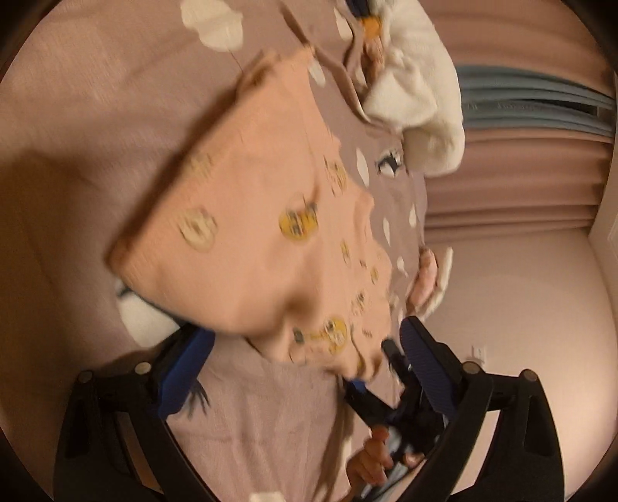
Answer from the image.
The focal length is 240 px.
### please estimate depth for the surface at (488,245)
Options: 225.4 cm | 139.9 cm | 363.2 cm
139.9 cm

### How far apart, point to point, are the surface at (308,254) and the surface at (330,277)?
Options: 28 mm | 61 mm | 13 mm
28 mm

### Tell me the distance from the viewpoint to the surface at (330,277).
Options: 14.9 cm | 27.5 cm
14.9 cm

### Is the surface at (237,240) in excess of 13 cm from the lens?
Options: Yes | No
No

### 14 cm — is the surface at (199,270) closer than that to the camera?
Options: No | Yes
Yes

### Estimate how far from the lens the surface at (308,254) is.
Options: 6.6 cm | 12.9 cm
12.9 cm

